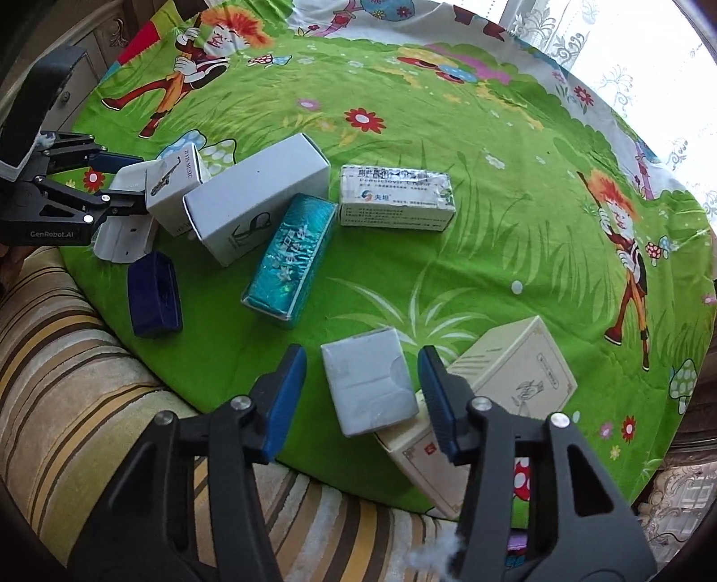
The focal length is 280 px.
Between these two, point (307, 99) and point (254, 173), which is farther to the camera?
point (307, 99)

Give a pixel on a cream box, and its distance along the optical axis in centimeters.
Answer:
(511, 376), 10.6 centimeters

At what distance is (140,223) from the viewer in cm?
16.2

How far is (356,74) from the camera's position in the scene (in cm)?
25.3

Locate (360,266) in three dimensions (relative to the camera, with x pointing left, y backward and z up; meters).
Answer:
(0.002, -0.171, 0.007)

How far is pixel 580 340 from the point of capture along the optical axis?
168mm

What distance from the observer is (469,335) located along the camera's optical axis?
16.2 cm

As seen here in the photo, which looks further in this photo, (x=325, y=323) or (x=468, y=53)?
(x=468, y=53)

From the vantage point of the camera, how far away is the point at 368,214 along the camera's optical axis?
6.54 inches

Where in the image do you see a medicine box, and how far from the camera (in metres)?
[395, 197], 0.161 metres

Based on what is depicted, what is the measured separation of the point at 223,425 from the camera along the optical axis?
0.062 m

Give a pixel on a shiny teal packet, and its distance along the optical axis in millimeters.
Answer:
[291, 260], 134 millimeters

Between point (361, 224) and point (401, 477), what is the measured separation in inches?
6.27

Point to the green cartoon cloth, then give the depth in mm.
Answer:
[448, 112], 242 mm

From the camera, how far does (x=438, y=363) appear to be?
10.1cm

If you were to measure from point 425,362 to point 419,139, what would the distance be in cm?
19.3

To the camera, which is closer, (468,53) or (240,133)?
(240,133)

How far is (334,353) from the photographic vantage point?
11.0 cm

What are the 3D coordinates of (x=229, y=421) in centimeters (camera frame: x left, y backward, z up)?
(3.8, -6.4, -4.1)

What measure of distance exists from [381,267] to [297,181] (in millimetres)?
73

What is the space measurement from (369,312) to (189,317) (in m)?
0.115

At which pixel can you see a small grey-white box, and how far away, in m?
[370,381], 0.106 m

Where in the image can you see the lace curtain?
(628, 67)
